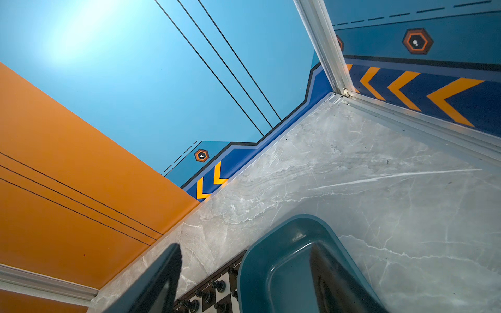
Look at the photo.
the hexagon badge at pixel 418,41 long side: 1.8in
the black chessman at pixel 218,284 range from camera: 13.1in
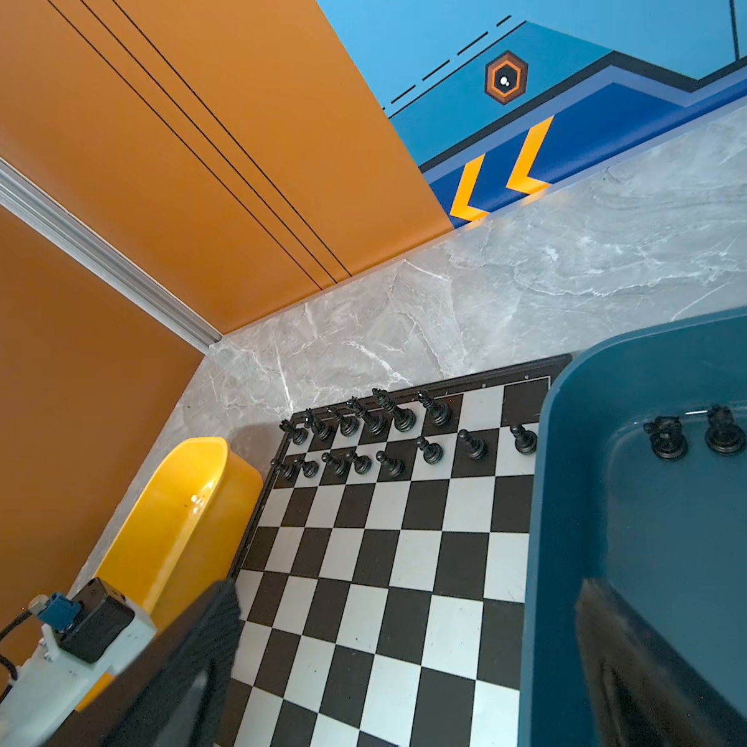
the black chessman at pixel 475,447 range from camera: 11.8in
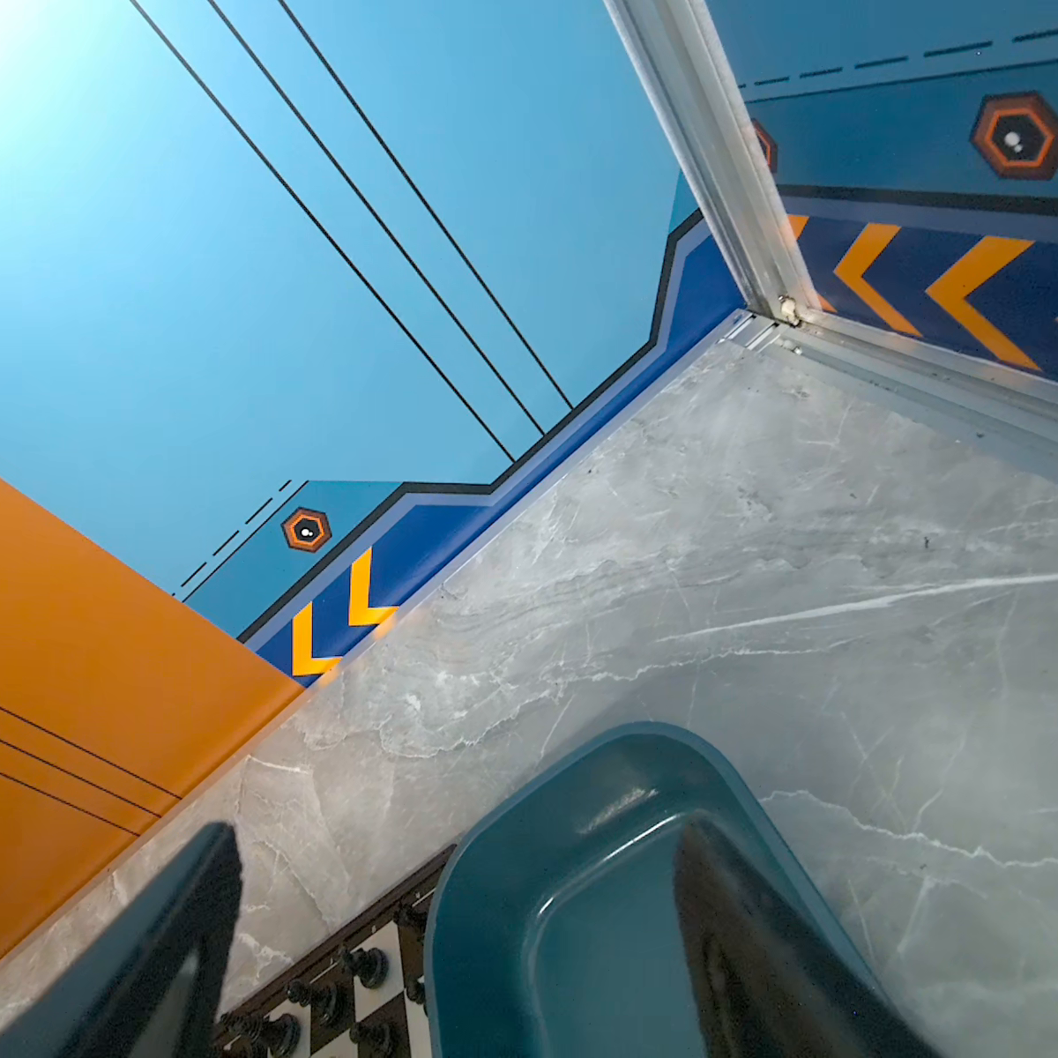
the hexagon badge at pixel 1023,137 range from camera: 11.1in
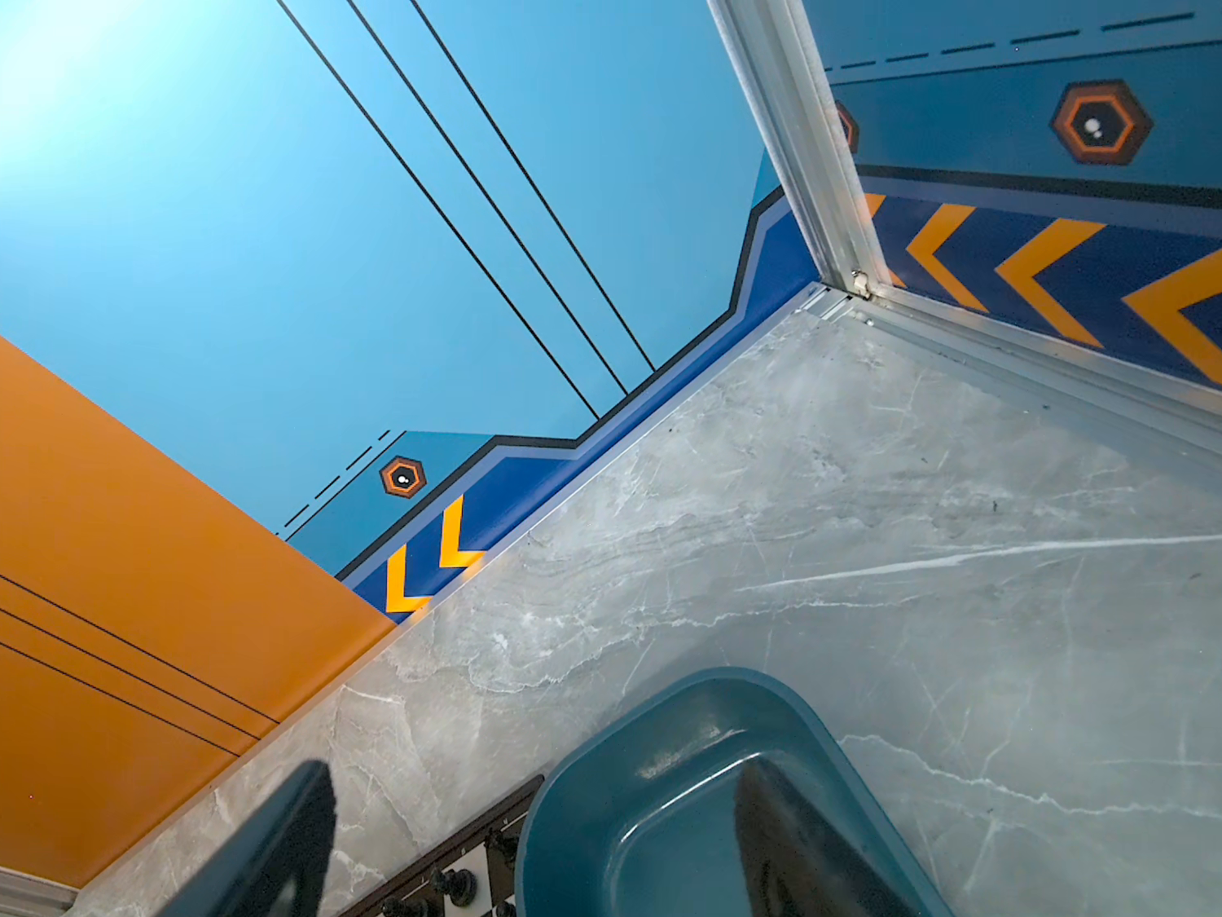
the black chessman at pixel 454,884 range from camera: 13.2in
